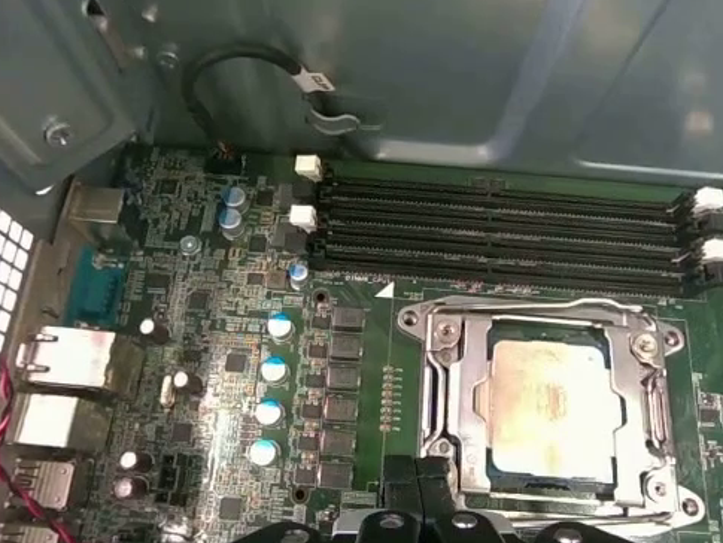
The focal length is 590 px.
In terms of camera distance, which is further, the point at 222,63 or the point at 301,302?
the point at 301,302

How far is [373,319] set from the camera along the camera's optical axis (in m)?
0.210

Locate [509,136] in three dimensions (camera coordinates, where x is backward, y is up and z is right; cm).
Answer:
(-21.5, 5.0, 5.4)

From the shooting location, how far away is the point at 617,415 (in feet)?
0.637

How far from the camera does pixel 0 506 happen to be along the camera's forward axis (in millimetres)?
170

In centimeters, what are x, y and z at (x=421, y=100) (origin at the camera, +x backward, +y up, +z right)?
(-20.1, 5.9, 2.1)

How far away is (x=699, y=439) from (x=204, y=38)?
0.207 meters

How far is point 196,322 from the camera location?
0.685 feet

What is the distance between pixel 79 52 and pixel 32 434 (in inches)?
4.13

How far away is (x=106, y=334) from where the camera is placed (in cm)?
17.7

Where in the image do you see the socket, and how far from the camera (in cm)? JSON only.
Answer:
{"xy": [555, 406], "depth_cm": 19.3}

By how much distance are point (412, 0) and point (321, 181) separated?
0.248ft

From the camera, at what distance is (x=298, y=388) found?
0.201 metres

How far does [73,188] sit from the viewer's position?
195 millimetres

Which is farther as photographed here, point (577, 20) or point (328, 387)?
point (328, 387)

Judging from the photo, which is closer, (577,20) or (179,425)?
(577,20)

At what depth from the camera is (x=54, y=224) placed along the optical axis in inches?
7.39

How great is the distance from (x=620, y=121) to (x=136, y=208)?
0.172m

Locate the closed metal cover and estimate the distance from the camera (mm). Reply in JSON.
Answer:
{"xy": [450, 369], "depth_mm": 199}
